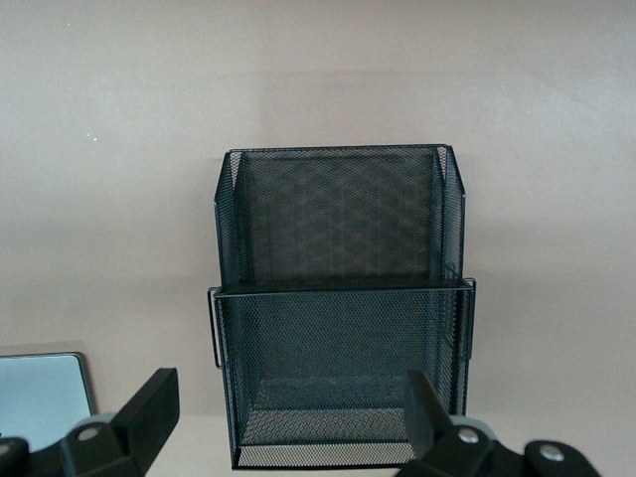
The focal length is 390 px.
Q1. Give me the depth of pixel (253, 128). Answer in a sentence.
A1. It's 47.9cm away.

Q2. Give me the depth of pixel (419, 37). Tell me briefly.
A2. Somewhere near 45.4cm.

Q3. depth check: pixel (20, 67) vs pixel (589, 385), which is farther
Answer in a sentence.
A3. Pixel (589, 385) lies farther out.

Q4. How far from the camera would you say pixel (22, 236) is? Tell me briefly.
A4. 51.2cm.

